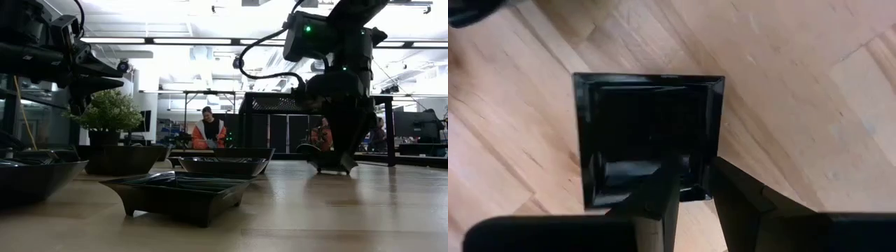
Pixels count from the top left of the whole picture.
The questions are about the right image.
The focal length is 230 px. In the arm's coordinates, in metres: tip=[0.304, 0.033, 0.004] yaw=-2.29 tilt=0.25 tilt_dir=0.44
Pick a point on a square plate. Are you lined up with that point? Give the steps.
Square plate: at (650, 133)
Spot straight below the gripper: (701, 158)
Offset right in the picture ≈ -0.026 m
Offset up in the picture ≈ 0.013 m
Picture right, in the arm's axes = (cos(yaw), sin(yaw)) = (cos(-2.29), sin(-2.29)) = (-0.659, -0.752)
Picture up, in the arm's axes = (-sin(yaw), cos(yaw)) = (0.752, -0.659)
Move = offset right · picture right + offset up · picture up = -0.026 · (-0.659, -0.752) + 0.013 · (0.752, -0.659) = (0.027, 0.011) m
New position = tip + move = (0.304, 0.033) + (0.027, 0.011) = (0.331, 0.044) m
Length of the move = √(0.027² + 0.011²) = 0.029 m
Lined up (within 0.02 m)? 0.029 ≥ 0.02, so no
